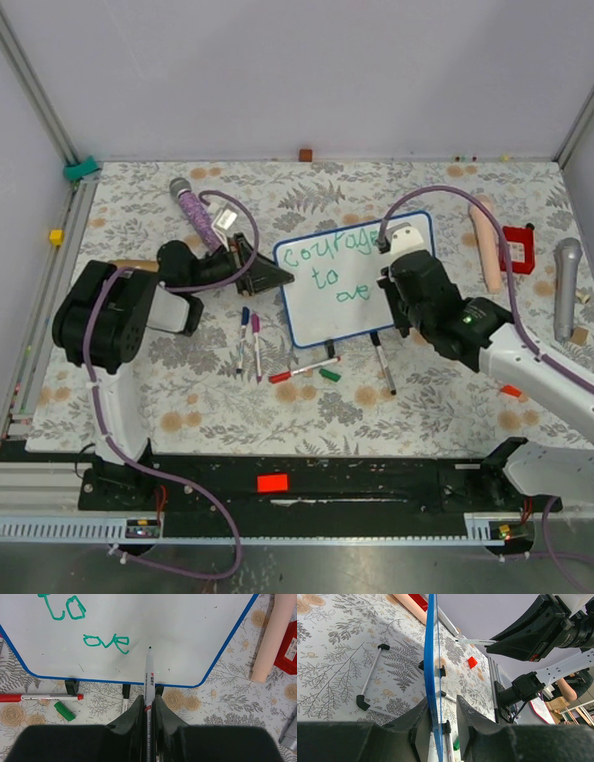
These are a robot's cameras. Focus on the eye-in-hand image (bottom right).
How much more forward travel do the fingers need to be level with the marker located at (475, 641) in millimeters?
155 millimeters.

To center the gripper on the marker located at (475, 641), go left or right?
Right.

